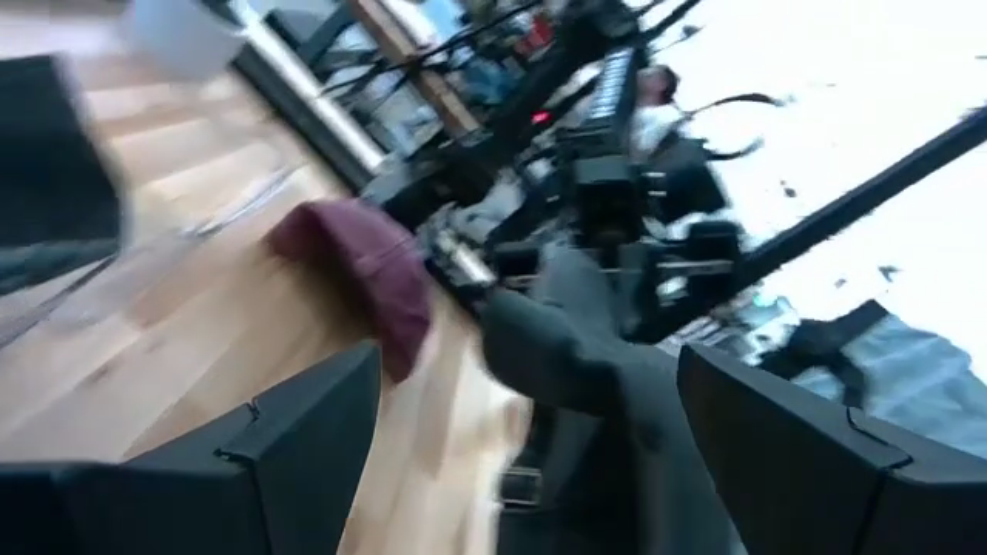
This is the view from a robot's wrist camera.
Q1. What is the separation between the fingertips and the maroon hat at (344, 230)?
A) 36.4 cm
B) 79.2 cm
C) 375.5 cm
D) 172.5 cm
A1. A

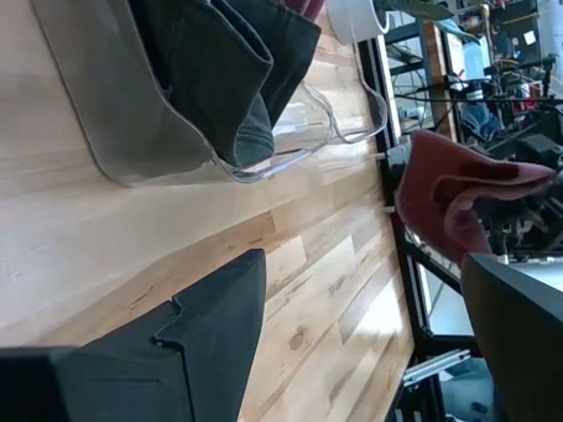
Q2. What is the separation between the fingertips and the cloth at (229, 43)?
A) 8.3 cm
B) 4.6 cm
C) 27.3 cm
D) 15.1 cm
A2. D

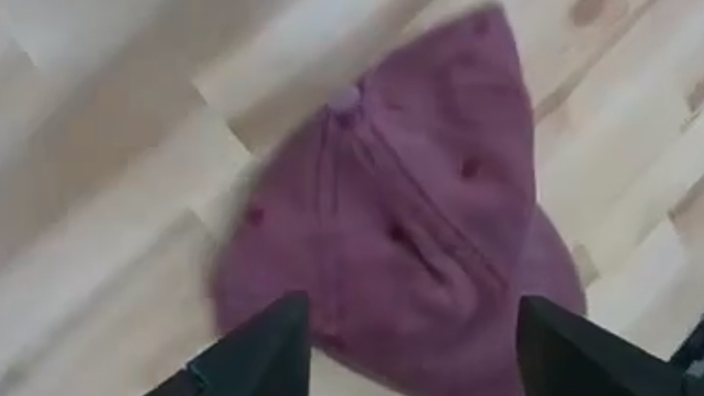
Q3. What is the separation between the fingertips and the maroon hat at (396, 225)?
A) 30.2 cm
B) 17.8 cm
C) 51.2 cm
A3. B

